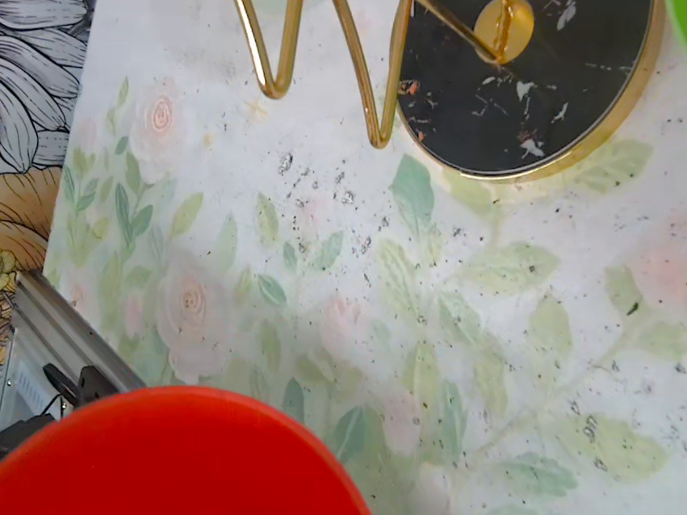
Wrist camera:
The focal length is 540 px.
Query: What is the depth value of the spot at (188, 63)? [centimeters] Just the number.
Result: 51.6
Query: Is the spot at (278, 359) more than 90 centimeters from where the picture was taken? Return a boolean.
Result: False
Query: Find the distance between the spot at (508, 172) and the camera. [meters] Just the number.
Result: 0.291
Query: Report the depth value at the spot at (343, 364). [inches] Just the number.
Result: 15.3
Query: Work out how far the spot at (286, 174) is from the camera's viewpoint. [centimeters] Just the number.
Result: 43.0
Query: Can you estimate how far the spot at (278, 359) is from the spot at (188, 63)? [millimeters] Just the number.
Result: 276
